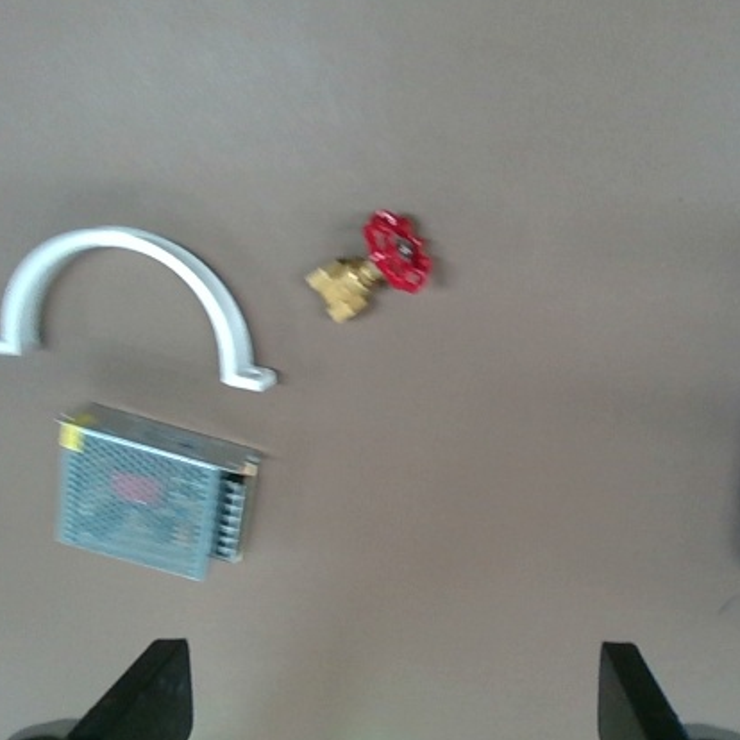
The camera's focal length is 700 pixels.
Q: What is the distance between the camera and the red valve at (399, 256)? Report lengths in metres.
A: around 0.404 metres
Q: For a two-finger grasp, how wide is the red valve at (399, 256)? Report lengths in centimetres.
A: around 4.9 centimetres
